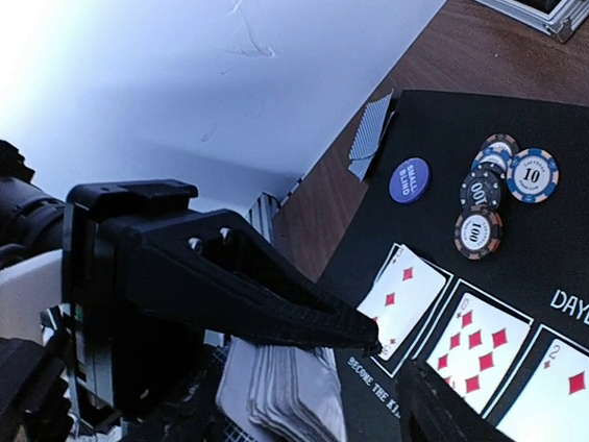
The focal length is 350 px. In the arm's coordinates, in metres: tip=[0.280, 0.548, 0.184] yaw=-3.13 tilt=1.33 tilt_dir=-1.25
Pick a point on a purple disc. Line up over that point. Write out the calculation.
Purple disc: at (410, 179)
Going straight down, the gripper lands at: (311, 378)
Error right in the picture ≈ -0.034 m, ignoring height (the point only appears right of the landing spot because of the viewpoint)
Error up in the picture ≈ 0.206 m
Picture right, in the arm's axes = (cos(yaw), sin(yaw)) = (cos(-3.13), sin(-3.13)) = (-1.000, -0.012)
Picture up, in the arm's axes = (-sin(yaw), cos(yaw)) = (0.012, -1.000)
Move = error right * picture right + error up * picture up = -0.034 * (-1.000, -0.012) + 0.206 * (0.012, -1.000) = (0.036, -0.206) m
Goal = tip + move = (0.280, 0.548) + (0.036, -0.206) = (0.316, 0.342) m
Length of the move = sqrt(0.036^2 + (-0.206)^2) = 0.209 m
Lined up before moving (within 0.02 m)? 0.209 >= 0.02, so no
